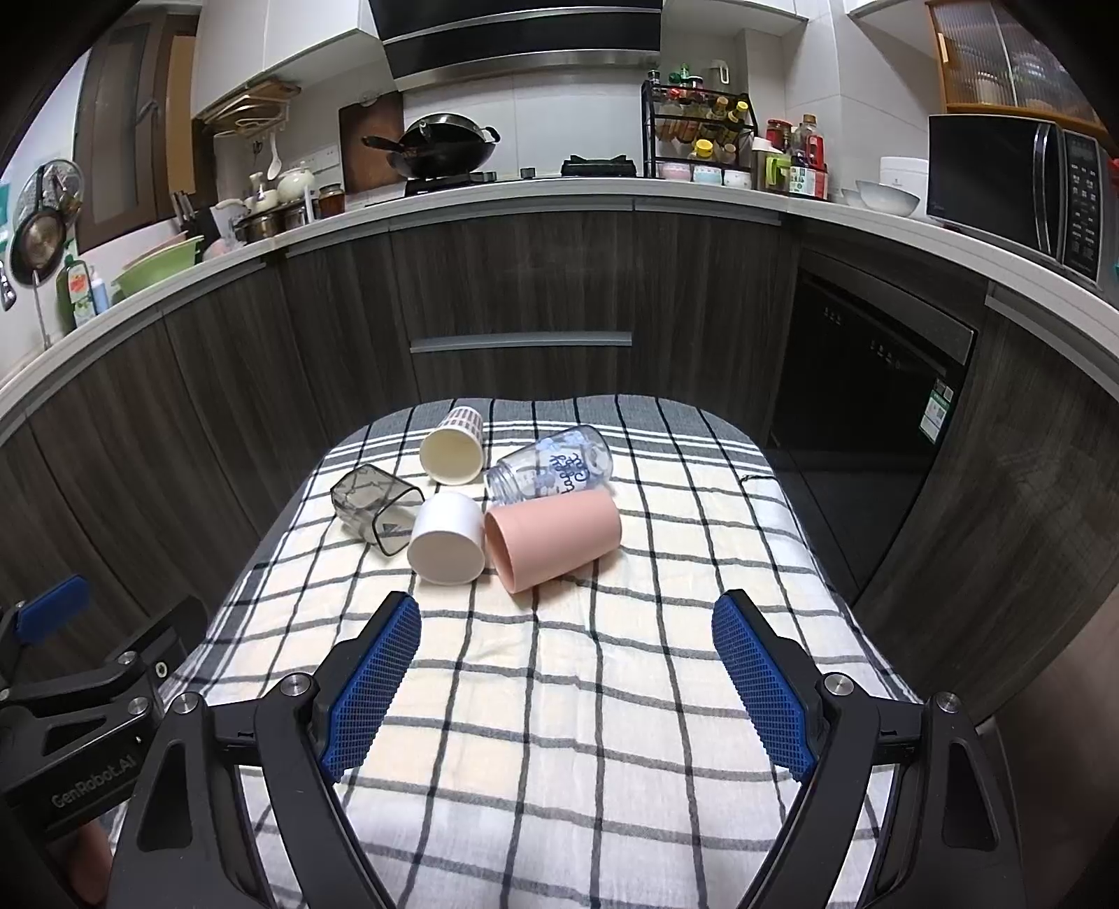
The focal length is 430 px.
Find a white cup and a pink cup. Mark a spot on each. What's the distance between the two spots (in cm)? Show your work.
White cup: pixel (445, 550), depth ~ 35.3 cm
Pink cup: pixel (538, 538), depth ~ 34.1 cm
Offset across the image ~ 8.2 cm
Depth offset = 35.3 - 34.1 = 1.2 cm
Straight-line distance = sqrt(offset across the image**2 + depth offset**2) = sqrt(8.2**2 + 1.2**2) = 8.3 cm
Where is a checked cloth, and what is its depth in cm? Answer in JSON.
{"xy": [568, 749], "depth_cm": 25.3}
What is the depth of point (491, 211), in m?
0.858
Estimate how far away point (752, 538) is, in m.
0.409
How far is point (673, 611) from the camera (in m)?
0.347
